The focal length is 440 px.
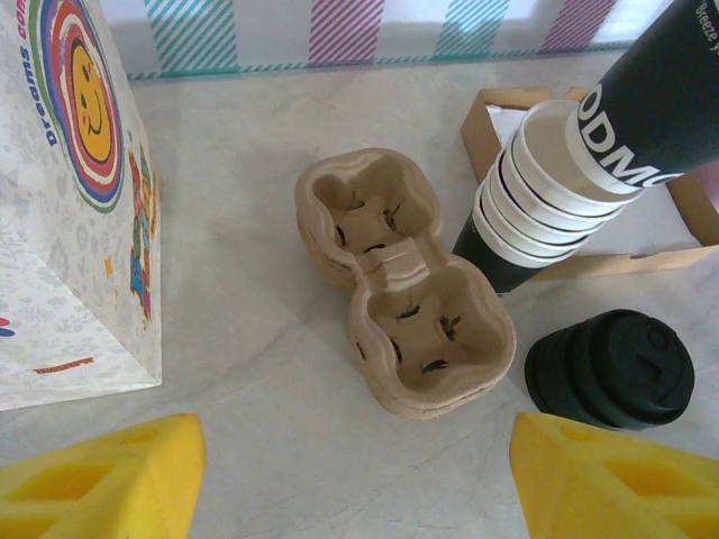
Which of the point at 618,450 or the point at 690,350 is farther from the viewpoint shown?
the point at 690,350

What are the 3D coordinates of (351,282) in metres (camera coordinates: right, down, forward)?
(-0.002, 0.009, 0.338)

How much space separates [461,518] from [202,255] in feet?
1.00

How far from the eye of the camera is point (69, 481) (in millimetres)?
71

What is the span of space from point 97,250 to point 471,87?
0.50 meters

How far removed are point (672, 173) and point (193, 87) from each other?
46.5cm

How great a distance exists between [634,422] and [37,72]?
40.7cm

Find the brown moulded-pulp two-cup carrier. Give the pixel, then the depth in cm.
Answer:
[399,291], 33.0 cm

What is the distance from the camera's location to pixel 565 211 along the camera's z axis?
10.84 inches

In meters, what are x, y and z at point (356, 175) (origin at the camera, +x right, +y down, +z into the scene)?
(0.003, -0.081, 0.375)

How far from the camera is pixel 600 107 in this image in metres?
0.23

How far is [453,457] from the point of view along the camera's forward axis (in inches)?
13.87

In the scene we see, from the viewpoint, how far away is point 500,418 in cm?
37.3

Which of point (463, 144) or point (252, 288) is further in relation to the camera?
point (463, 144)

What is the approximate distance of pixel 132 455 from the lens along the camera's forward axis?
0.07 meters

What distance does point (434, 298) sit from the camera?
35.8 cm

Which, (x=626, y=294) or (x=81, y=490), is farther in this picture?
(x=626, y=294)

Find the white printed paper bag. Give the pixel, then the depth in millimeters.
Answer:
(69, 202), 193 millimeters

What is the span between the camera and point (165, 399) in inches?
13.39
